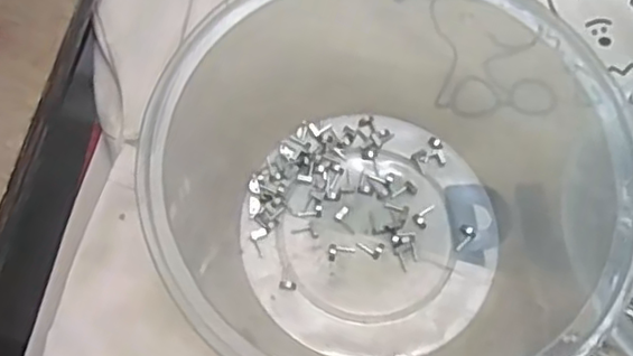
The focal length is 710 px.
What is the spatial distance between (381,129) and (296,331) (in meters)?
0.088

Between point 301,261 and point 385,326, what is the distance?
39 mm

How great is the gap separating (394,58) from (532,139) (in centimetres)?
6.4

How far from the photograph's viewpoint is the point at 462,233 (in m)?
0.283

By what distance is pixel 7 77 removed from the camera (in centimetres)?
26.2

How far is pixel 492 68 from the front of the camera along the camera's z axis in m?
0.303

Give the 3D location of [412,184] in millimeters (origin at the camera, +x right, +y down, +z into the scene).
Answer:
(38, 2, 290)

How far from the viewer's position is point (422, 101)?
300mm

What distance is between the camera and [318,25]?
11.29 inches

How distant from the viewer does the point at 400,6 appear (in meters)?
0.305

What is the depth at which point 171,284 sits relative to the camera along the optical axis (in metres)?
0.194

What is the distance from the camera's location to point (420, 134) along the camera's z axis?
0.295 metres

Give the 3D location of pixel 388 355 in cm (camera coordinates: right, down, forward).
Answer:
(2.5, 6.3, 26.7)

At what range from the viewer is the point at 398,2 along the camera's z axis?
30.5 centimetres

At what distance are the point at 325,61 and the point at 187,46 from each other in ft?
0.265

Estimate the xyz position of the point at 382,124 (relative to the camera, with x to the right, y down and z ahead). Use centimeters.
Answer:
(2.7, -2.2, 29.6)

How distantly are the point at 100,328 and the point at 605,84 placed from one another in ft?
0.607
